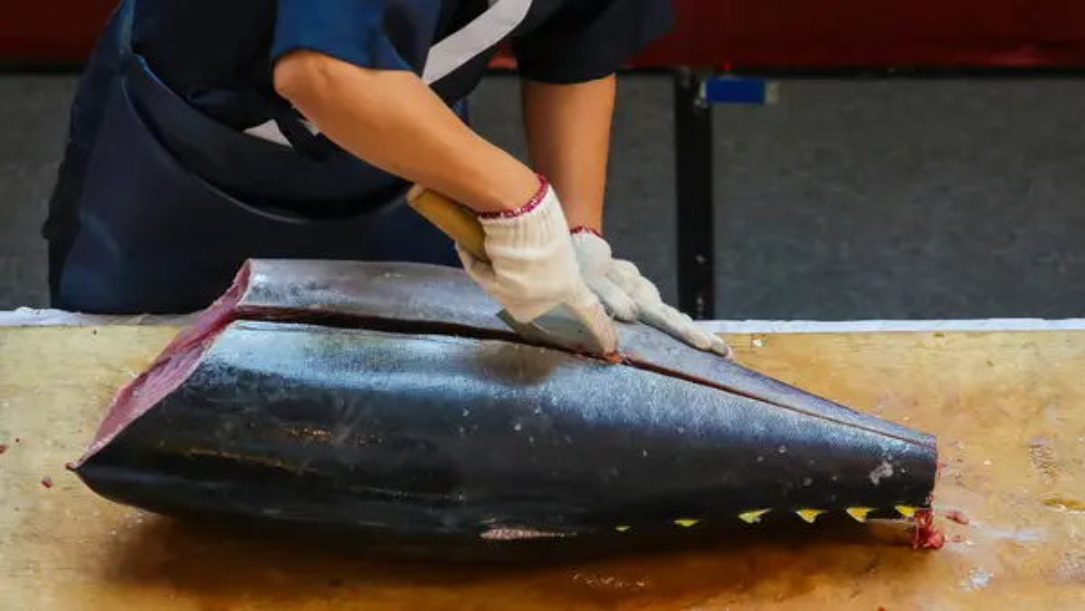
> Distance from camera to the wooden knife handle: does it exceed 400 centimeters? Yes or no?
No.
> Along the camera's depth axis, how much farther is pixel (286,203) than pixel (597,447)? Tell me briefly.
Looks like 42 centimeters.
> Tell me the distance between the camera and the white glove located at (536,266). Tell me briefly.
Roughly 178 centimeters.
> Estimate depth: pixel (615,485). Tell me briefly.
Close to 177 centimeters.
